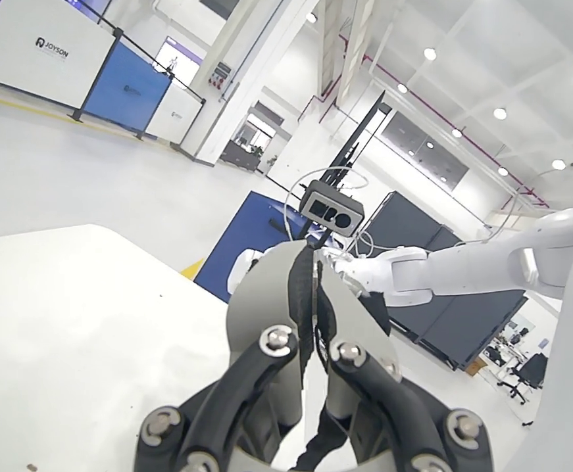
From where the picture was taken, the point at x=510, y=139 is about 590 cm away.
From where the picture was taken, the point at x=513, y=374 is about 489 cm away.
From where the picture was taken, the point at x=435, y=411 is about 7 cm away.
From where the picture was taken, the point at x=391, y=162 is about 675 cm away.
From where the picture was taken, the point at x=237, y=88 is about 523 cm away.
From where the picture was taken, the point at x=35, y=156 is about 243 cm away.
